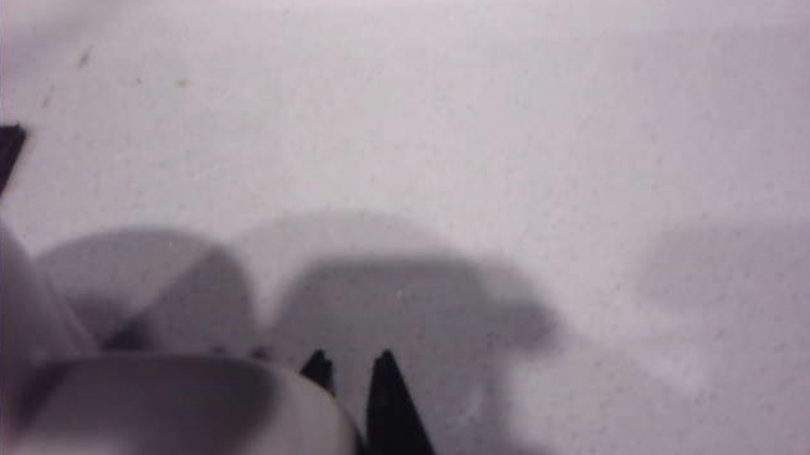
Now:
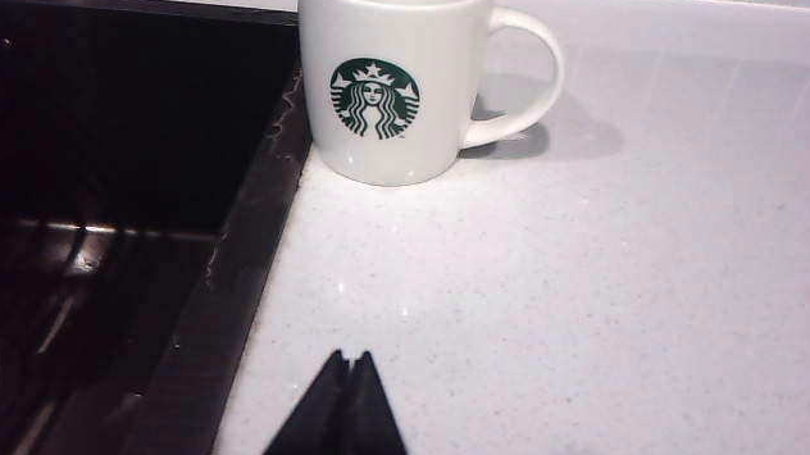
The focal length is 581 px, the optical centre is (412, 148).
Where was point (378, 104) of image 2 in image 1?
out of view
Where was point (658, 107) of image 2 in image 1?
[620, 299]
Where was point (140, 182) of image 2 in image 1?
out of view
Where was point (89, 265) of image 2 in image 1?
out of view
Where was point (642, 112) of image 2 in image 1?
[592, 325]
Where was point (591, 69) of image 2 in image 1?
[490, 194]
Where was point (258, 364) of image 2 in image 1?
out of view
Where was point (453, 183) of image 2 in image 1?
out of view
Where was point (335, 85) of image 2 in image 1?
out of view
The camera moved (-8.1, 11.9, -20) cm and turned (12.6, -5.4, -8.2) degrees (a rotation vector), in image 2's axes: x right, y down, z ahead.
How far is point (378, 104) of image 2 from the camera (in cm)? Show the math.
In image 1: out of view, so can't triangulate
Estimated depth ≈ 25.0 cm
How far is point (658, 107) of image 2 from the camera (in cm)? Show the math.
In image 1: (620, 299)
Lens distortion: small
Without the rotation = (620, 299) rotated by (-12.6, 5.4, 8.2) degrees = (671, 493)
Disparity in y = 493 - 107 = 386 px
Pixels from centre = 493 - 148 = 345 px
Depth = (focal length * move down - pixels from centre * move ahead) / disparity = (581 * 11.9 - 345 * (-20)) / 386 = (6913.9 - (-6900)) / 386 = 13813.9 / 386 = 35.8 cm
